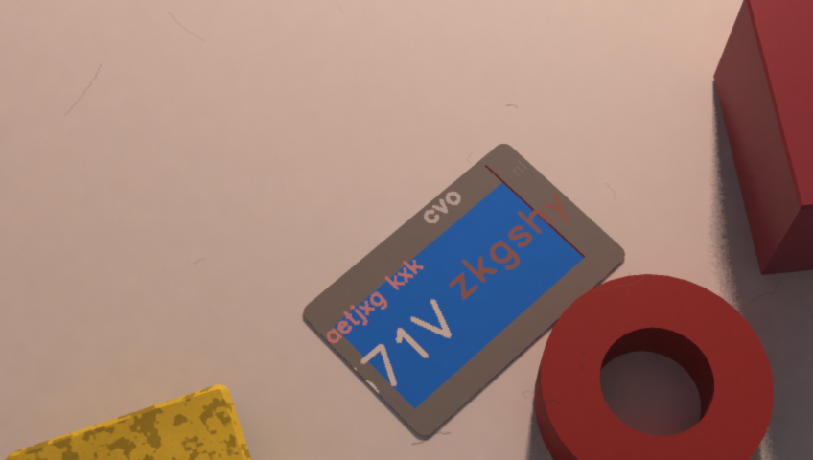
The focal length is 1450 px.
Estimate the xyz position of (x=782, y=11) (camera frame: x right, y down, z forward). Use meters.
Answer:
(0.110, -0.064, 0.425)

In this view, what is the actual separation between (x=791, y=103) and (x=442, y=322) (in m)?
0.119

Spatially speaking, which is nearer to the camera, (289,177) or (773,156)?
(773,156)

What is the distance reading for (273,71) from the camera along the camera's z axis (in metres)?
0.467

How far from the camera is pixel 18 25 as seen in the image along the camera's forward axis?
473mm

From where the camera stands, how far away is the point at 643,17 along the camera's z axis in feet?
1.570

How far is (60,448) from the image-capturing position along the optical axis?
38.3 centimetres

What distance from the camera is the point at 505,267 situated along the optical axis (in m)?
0.438

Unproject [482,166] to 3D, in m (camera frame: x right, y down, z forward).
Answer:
(0.024, -0.020, 0.453)

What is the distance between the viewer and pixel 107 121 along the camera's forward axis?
1.504 feet

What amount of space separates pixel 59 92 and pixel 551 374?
0.182 m

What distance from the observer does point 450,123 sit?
0.460m

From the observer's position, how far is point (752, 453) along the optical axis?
39.5 cm

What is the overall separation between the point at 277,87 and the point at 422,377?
0.355 ft

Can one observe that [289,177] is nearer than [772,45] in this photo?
No

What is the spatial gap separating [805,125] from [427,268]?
0.118 m

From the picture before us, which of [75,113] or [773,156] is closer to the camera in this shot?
[773,156]

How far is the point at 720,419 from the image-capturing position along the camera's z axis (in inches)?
15.73

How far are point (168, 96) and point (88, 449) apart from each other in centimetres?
12.9

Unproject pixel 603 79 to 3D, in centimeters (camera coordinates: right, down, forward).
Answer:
(6.4, -4.9, 46.8)
